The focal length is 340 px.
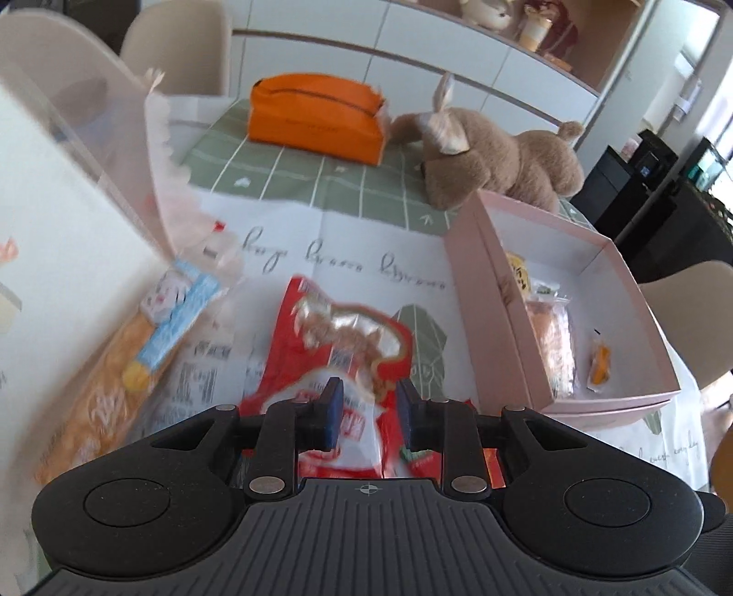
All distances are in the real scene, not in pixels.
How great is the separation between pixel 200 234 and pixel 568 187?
40.9 cm

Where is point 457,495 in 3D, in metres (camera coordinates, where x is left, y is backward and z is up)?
(-0.018, -0.058, -0.038)

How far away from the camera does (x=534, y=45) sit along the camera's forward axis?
0.840 m

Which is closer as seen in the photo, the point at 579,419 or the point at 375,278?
the point at 579,419

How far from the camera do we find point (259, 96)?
0.299 meters

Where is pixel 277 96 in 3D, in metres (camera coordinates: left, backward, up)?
(0.093, -0.301, 0.214)

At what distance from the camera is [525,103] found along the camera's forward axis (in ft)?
3.203

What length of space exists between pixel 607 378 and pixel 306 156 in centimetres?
38.5

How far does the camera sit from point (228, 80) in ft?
2.682

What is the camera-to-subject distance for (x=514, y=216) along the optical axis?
11.68 inches

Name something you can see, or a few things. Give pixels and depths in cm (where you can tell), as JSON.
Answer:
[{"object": "white illustrated bag", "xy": [54, 238]}, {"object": "orange pouch", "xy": [315, 119], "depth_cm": 31.8}, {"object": "wider red pouch", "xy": [348, 339]}, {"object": "orange-yellow snack bag", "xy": [114, 371], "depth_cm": 13.2}, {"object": "brown plush toy", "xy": [494, 156], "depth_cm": 31.3}]

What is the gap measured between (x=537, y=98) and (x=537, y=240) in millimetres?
1009

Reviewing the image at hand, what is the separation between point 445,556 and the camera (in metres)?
0.042

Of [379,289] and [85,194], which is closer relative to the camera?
[85,194]

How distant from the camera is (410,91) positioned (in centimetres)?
98.0

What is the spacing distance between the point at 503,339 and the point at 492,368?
0.070 ft

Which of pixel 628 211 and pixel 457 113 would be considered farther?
pixel 628 211

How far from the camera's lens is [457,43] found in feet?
2.720
